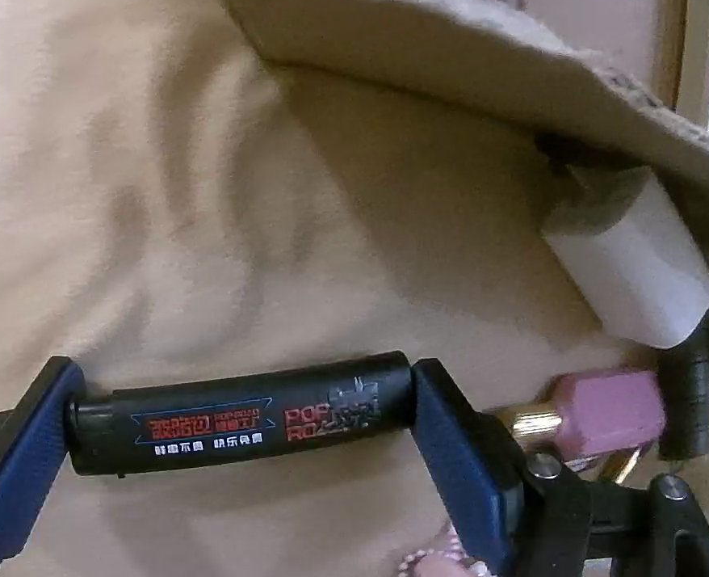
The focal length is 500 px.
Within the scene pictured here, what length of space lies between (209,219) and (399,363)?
56 millimetres

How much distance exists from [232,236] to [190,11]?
0.062 metres

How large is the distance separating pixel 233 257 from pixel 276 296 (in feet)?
0.046

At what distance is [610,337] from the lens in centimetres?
14.0

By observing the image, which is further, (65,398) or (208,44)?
(208,44)

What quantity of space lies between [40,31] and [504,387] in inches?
6.39

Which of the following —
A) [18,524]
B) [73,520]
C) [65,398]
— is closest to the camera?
[18,524]

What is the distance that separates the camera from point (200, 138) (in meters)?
0.113

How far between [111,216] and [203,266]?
2.6 centimetres

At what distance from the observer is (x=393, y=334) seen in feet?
0.410

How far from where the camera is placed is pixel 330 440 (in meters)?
0.104

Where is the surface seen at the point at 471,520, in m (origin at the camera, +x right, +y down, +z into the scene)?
(0.020, 0.037, 0.073)

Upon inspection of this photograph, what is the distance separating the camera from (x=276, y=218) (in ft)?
0.387

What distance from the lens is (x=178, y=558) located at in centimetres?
11.6

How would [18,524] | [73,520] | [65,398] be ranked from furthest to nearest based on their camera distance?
1. [73,520]
2. [65,398]
3. [18,524]

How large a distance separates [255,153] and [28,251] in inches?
2.51

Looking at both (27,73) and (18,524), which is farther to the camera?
(27,73)

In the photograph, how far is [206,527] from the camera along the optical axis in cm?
11.7

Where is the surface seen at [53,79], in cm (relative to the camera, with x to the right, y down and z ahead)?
(-7.8, -5.5, 10.5)

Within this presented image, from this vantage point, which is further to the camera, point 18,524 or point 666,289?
point 666,289

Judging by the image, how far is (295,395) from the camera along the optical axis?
0.329ft

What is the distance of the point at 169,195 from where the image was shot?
11.2 centimetres

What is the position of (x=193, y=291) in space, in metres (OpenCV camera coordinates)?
(-0.038, 0.001, 0.114)
